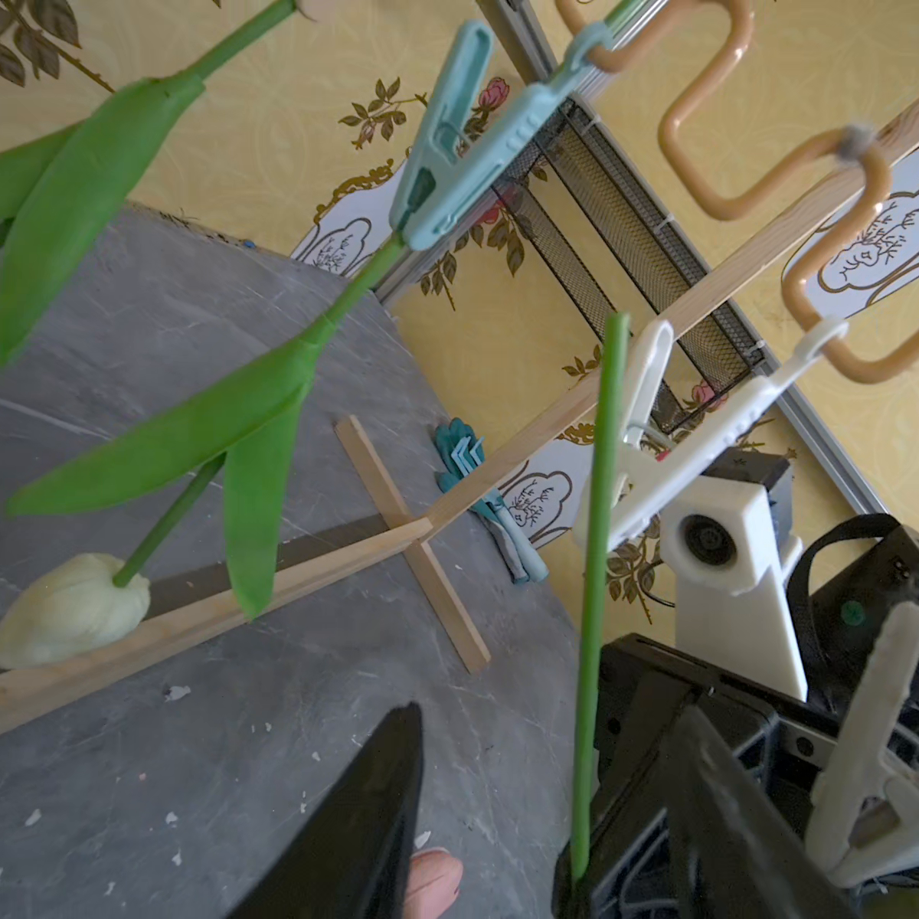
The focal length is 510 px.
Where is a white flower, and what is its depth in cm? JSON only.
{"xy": [67, 613], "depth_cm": 17.9}
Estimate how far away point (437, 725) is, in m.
0.426
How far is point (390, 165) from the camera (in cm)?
68.0
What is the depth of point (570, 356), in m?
0.784
